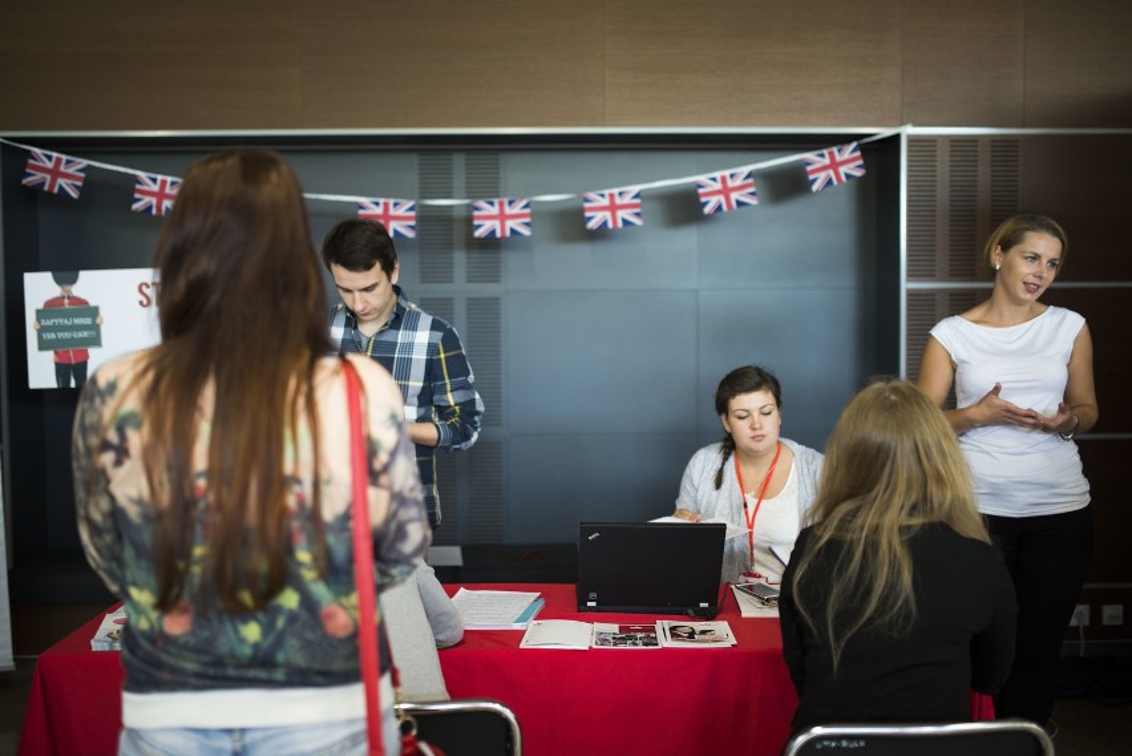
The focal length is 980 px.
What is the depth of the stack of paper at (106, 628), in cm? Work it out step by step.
Opposite edges: (121, 605), (111, 651)
Actual size ≈ 9.8 cm
Apparent size = sqrt((121 - 111)^2 + (651 - 605)^2) = 47 px
Depth = focal length * actual size / apparent size = 980 * 9.8 / 47 = 204.3 cm
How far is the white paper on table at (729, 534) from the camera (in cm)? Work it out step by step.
Opposite edges: (662, 516), (744, 535)
Actual size ≈ 20.4 cm
Apparent size = sqrt((744 - 662)^2 + (535 - 516)^2) = 84 px
Depth = focal length * actual size / apparent size = 980 * 20.4 / 84 = 238.0 cm
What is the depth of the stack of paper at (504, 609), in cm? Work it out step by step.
Opposite edges: (452, 602), (543, 607)
Actual size ≈ 21.1 cm
Apparent size = sqrt((543 - 452)^2 + (607 - 602)^2) = 91 px
Depth = focal length * actual size / apparent size = 980 * 21.1 / 91 = 227.2 cm
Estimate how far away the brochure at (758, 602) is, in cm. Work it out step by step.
Opposite edges: (732, 592), (779, 592)
Actual size ≈ 10.9 cm
Apparent size = 779 - 732 = 47 px
Depth = focal length * actual size / apparent size = 980 * 10.9 / 47 = 227.3 cm
